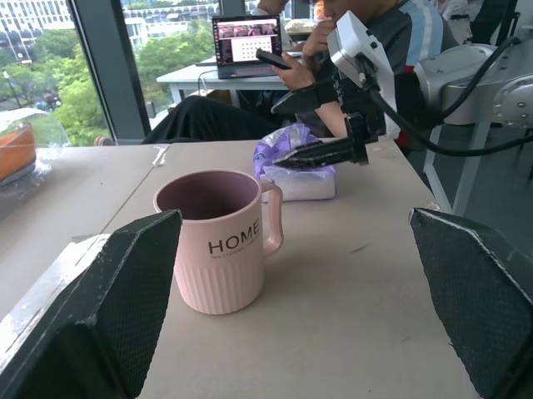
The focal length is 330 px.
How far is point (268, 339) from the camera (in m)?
0.246
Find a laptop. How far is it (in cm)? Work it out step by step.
Location: (239, 35)
Endpoints: (216, 48), (280, 44)
Size in pixels = sqrt((280 - 216)^2 + (48 - 44)^2) = 64 px
True size ≈ 20.8 cm
Distance from the camera = focal length * true size / size in pixels = 330 * 20.8 / 64 = 107.2 cm
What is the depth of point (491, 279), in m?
0.065
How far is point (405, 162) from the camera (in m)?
0.492
